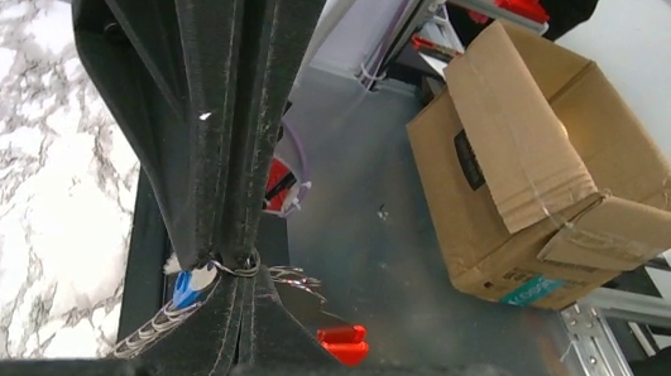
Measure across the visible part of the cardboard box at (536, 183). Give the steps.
Actual span ~ 31.7 cm
Edges: (462, 57), (597, 286)
Span in pixels = sqrt((597 - 462)**2 + (286 - 57)**2) = 266 px
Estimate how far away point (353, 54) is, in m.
0.772
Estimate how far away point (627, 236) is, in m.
0.482
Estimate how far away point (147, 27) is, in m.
0.126
